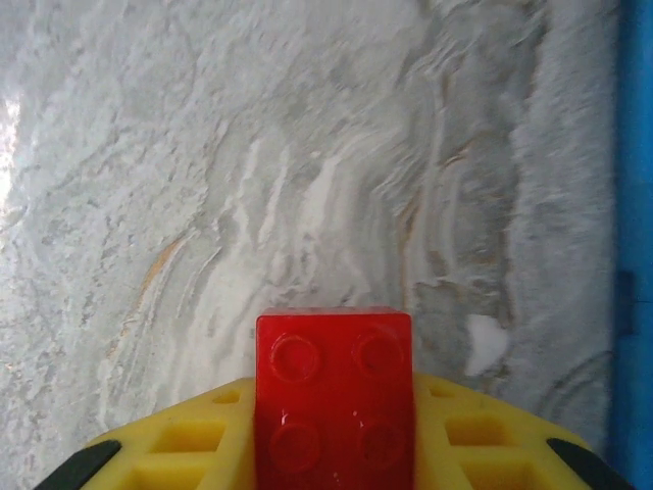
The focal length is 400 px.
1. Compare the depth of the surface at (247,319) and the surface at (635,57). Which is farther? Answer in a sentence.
The surface at (635,57) sits farther back.
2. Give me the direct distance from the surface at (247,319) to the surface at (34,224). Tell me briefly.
Somewhere around 6.4 cm.
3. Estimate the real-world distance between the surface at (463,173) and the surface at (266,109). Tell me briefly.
Close to 7.4 cm.
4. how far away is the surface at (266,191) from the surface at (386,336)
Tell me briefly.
6.7 cm
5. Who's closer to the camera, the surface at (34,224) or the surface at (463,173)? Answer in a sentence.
I'd say the surface at (34,224).
